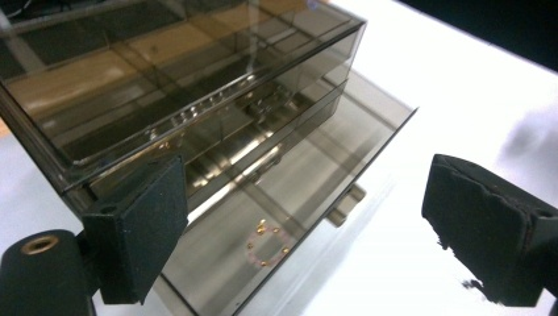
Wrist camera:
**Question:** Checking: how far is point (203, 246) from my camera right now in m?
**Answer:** Approximately 0.203 m.

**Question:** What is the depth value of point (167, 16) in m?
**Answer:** The camera is 0.222 m from point (167, 16).

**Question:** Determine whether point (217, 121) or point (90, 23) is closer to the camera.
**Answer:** Closer: point (217, 121)

